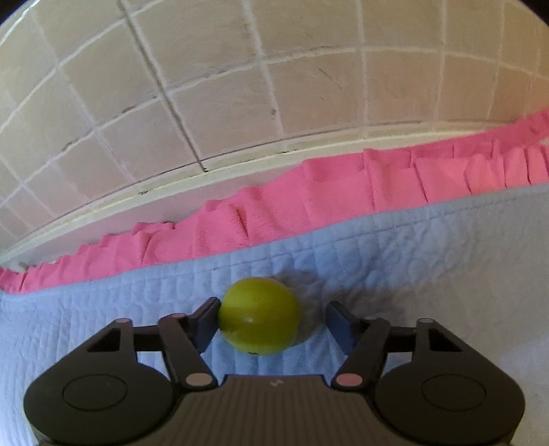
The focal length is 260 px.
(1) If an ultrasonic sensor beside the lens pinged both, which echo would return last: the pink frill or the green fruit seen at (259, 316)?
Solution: The pink frill
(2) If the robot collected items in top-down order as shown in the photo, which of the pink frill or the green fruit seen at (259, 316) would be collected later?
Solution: The green fruit
